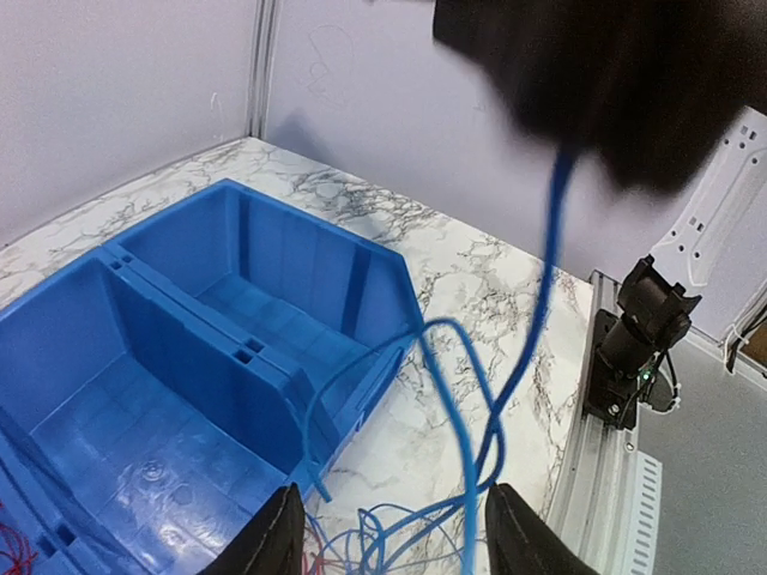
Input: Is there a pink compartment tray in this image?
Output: No
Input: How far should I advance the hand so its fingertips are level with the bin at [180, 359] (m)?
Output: 0.156
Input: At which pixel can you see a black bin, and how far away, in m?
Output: Not visible
